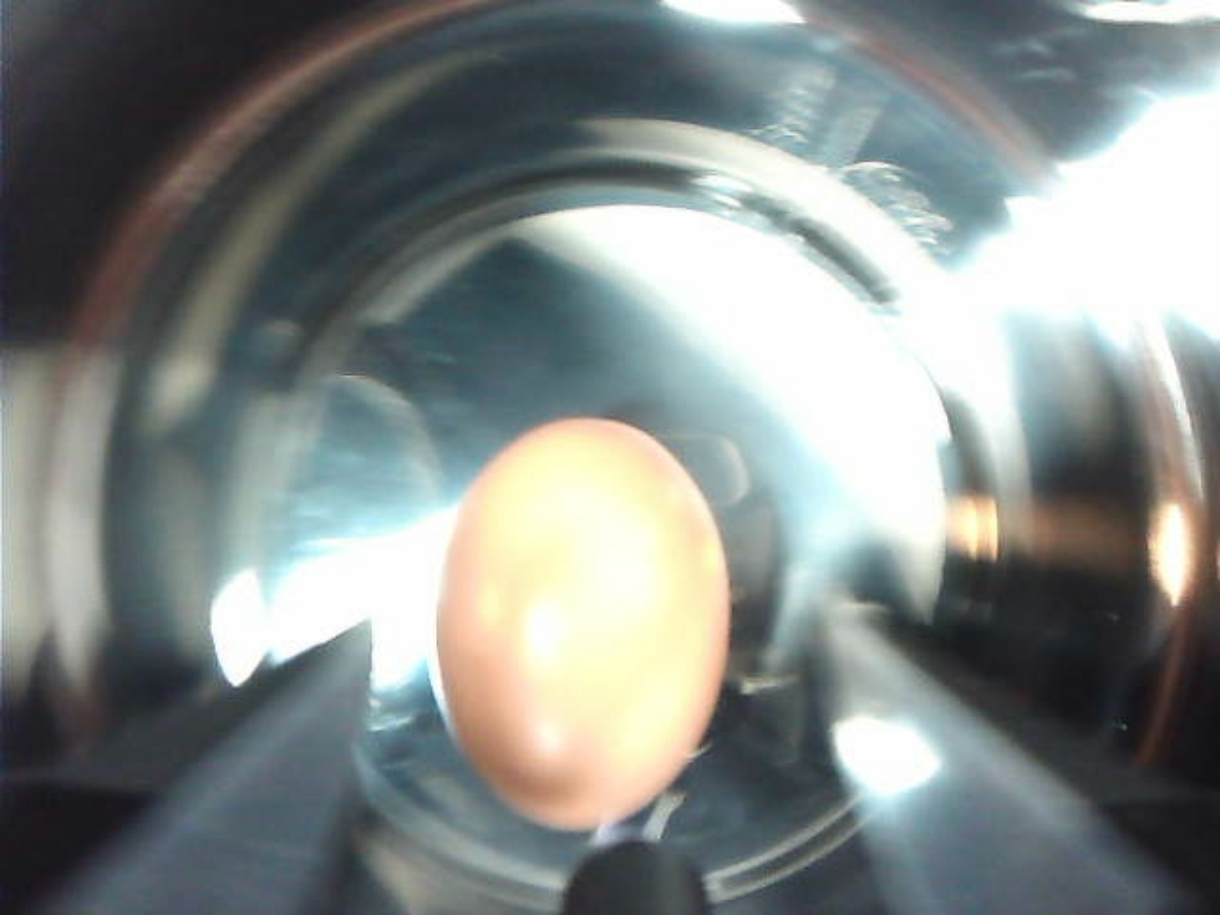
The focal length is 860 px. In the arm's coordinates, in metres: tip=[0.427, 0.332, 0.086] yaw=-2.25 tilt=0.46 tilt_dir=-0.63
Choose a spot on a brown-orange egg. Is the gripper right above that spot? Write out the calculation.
Brown-orange egg: pixel (582, 618)
Spot straight below the gripper: (624, 620)
Offset right in the image ~ -0.005 m
Offset up in the image ~ 0.002 m
Image right, in the arm's axes = (cos(yaw), sin(yaw)) = (cos(-2.25), sin(-2.25)) = (-0.628, -0.778)
Image up, in the arm's axes = (-sin(yaw), cos(yaw)) = (0.778, -0.628)
Move = offset right * image right + offset up * image up = -0.005 * (-0.628, -0.778) + 0.002 * (0.778, -0.628) = (0.005, 0.003) m
New position = tip + move = (0.427, 0.332) + (0.005, 0.003) = (0.432, 0.335) m
Distance to move = sqrt(0.005**2 + 0.003**2) = 0.006 m
Lined up (within 0.02 m)? 0.006 < 0.02, so yes
